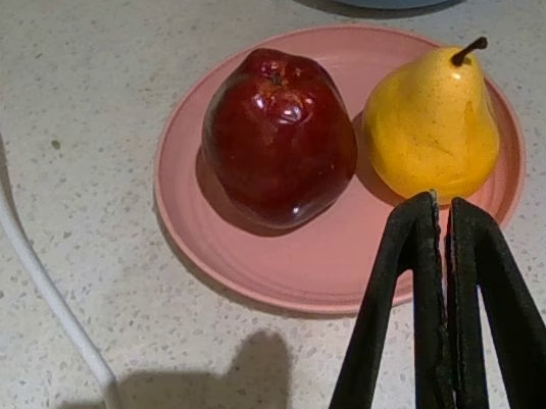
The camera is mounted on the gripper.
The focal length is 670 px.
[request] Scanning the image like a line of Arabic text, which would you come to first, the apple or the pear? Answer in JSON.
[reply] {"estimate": "the pear"}
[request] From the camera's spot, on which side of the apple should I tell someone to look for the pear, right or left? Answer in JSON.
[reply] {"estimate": "right"}
